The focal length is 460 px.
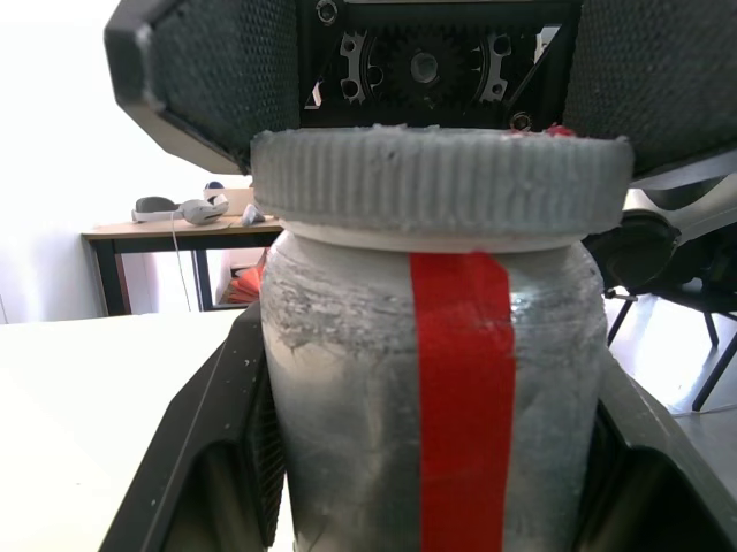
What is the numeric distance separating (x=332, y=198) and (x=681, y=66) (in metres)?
0.051

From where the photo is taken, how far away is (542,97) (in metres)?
0.098

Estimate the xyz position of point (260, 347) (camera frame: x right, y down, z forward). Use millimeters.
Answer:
(-17, 11, 72)

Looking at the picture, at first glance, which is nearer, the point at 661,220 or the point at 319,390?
the point at 319,390

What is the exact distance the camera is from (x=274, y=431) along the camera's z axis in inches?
2.73

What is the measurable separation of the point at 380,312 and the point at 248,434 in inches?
0.96

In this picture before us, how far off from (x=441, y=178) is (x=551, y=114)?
5.9 cm

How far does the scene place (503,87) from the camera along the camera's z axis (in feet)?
0.335

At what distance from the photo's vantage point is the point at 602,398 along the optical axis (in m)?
0.064

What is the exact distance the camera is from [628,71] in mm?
69

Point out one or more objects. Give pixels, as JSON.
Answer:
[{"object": "clear jar", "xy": [432, 403]}]

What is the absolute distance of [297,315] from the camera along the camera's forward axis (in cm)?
6.0

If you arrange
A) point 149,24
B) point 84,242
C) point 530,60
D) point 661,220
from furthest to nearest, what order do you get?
point 84,242, point 661,220, point 530,60, point 149,24

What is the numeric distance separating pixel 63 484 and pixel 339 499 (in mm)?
319

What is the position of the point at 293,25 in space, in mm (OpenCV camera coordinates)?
(-15, -49, 89)

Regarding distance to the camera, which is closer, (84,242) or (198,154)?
(198,154)

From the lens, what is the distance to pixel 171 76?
56 mm

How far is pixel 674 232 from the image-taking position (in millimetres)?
252
